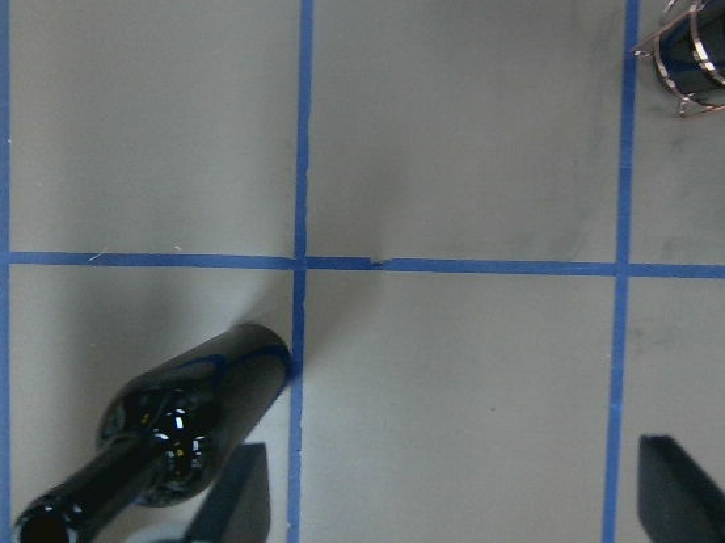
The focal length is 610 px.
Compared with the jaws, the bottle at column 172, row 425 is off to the left.
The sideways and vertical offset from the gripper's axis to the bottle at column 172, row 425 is 5 inches to the left and 2 inches down.
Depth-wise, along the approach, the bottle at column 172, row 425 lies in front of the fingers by 6 inches.
